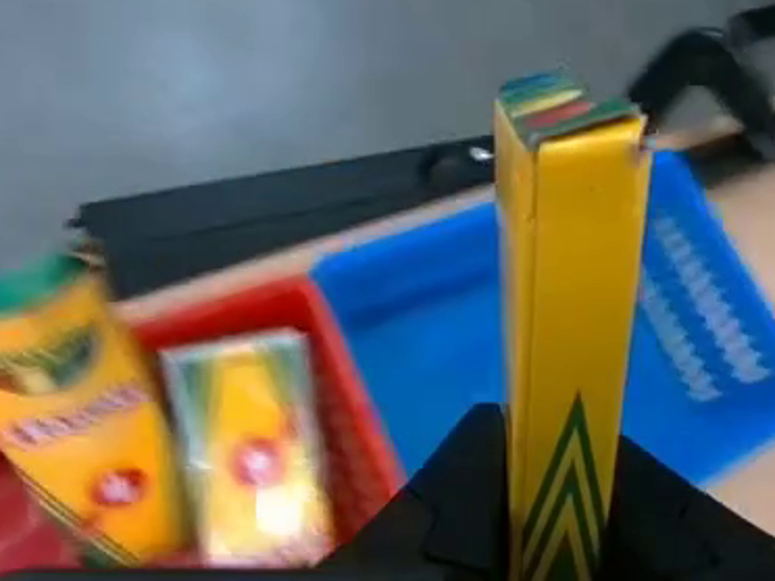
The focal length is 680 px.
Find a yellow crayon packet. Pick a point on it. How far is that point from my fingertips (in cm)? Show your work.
Where the fingertips would meet: at (525, 435), depth ≈ 11.0 cm
Yellow crayon packet: at (236, 380), depth ≈ 18.2 cm
Forward = object depth - fingertip depth = 18.2 - 11.0 = 7.2 cm
Right of the fingertips ≈ -7.1 cm
Down from the fingertips ≈ -0.2 cm
Straight-line distance = √(forward² + right² + down²) = √(7.2² + (-7.1)² + (-0.2)²) = 10.1 cm
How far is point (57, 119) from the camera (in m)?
1.09
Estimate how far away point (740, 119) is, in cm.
32.9
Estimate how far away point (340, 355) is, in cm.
18.9
